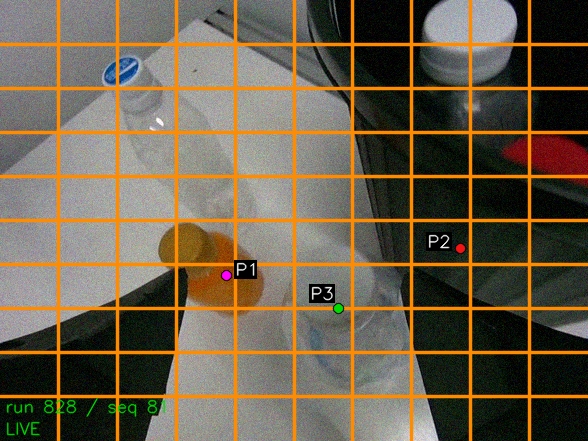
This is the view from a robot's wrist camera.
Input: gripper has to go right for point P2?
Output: Yes.
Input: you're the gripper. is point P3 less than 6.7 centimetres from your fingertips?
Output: Yes.
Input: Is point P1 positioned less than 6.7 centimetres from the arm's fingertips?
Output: No.
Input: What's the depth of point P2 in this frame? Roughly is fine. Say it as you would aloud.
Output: Fourteen centimetres.
